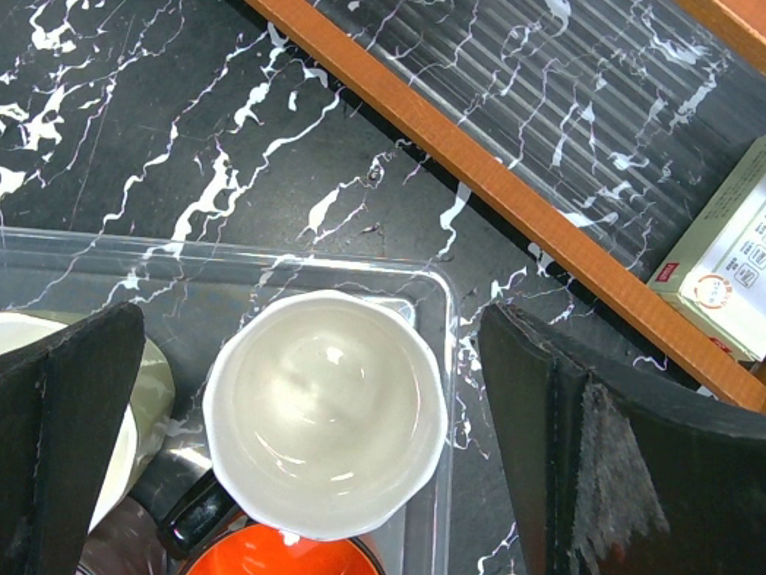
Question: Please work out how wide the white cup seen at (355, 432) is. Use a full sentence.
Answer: The white cup seen at (355, 432) is approximately 8.2 cm in width.

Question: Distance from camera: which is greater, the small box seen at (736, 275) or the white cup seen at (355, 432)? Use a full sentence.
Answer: In terms of distance to the camera, between the small box seen at (736, 275) and the white cup seen at (355, 432) the larger belongs to the small box.

